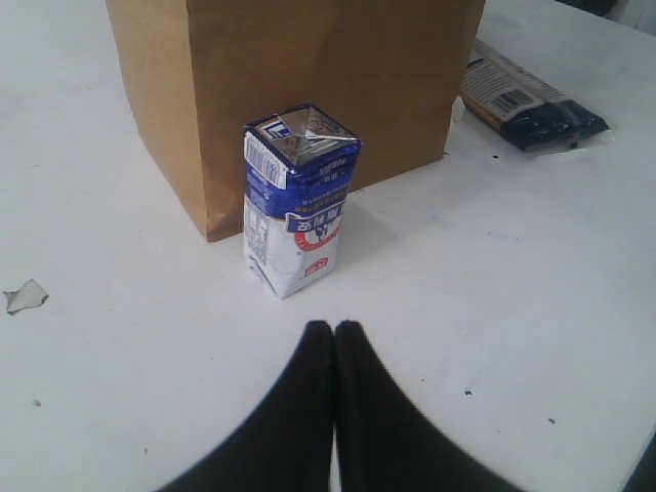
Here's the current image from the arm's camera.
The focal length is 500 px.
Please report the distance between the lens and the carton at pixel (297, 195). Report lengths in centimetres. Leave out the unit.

24.3

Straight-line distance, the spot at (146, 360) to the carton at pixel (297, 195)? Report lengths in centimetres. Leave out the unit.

11.9

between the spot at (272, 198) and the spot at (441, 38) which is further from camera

spot at (441, 38)

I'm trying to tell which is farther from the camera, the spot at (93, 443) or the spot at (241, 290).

spot at (241, 290)

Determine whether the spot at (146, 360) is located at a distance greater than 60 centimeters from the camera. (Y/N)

N

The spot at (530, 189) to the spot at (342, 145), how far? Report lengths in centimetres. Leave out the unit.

22.0

